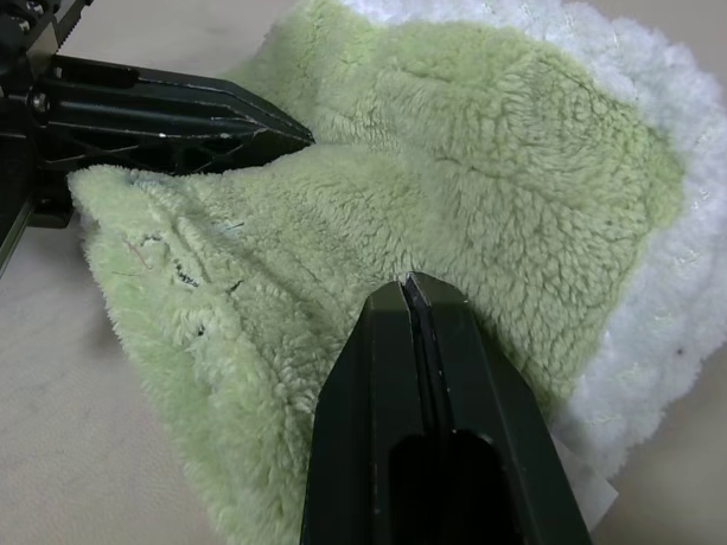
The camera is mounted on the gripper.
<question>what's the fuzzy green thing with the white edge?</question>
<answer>it's a soft, fluffy cloth, like a small towel.</answer>
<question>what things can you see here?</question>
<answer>a fuzzy cloth, black gripper fingers, a pale tabletop</answer>
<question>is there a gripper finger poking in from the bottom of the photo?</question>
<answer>yes, there is</answer>
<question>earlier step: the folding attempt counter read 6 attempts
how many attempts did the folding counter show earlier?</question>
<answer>it showed 6 attempts.</answer>
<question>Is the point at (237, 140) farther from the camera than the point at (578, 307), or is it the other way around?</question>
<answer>the point at (237, 140)</answer>
